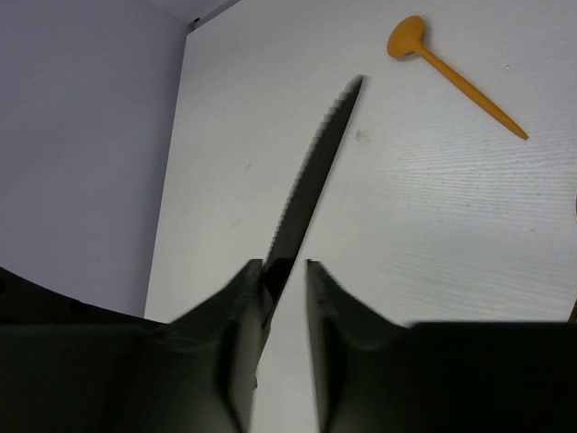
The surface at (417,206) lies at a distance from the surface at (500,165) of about 7.3 cm.
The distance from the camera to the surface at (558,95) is 25.5 cm.
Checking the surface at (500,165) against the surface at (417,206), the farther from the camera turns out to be the surface at (417,206).
